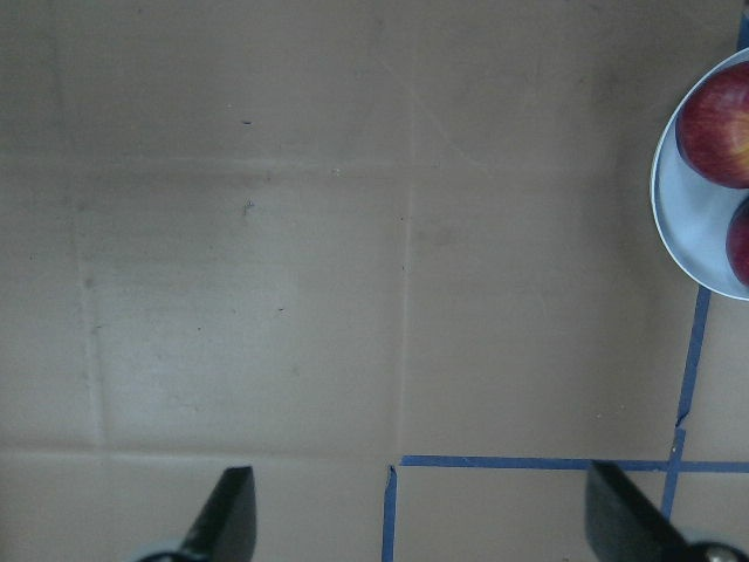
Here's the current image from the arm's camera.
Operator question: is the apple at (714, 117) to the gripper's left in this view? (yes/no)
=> No.
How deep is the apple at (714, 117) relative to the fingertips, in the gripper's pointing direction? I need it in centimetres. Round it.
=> About 18 cm.
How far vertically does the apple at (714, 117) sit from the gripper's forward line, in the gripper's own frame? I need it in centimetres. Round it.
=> Up by 14 cm.
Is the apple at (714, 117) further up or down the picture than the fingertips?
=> Up.
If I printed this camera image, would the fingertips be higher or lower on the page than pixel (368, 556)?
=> Higher.
